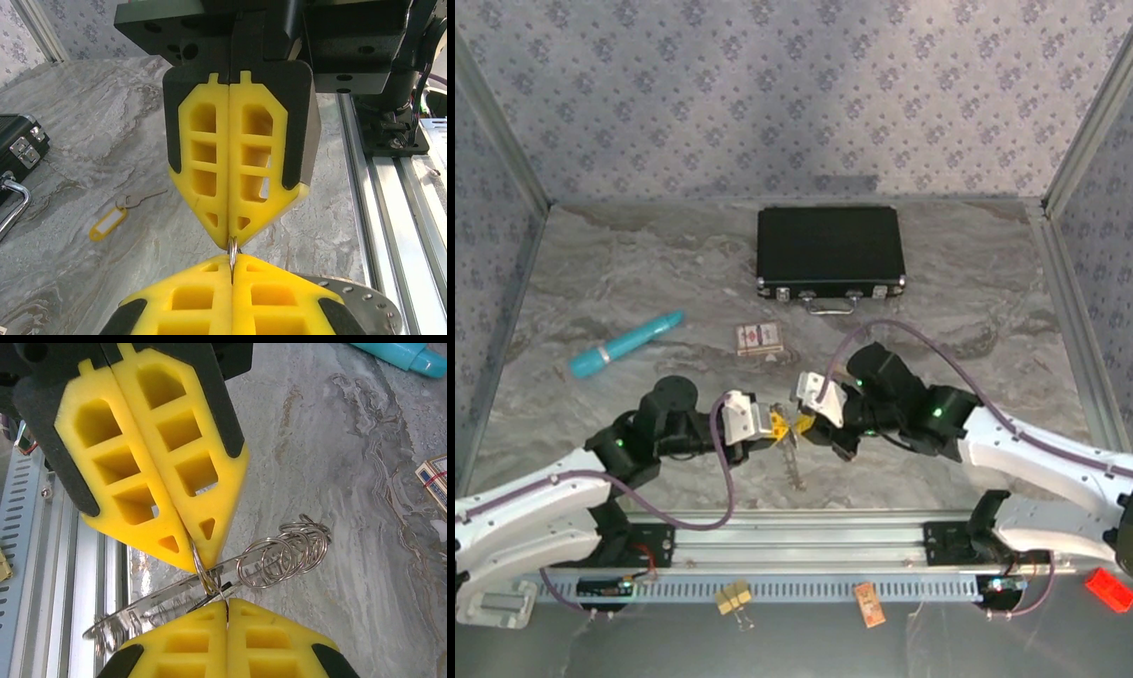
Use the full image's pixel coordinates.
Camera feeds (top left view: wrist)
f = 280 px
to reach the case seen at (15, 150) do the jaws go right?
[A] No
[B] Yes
A
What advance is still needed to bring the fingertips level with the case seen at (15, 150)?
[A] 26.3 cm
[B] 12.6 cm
A
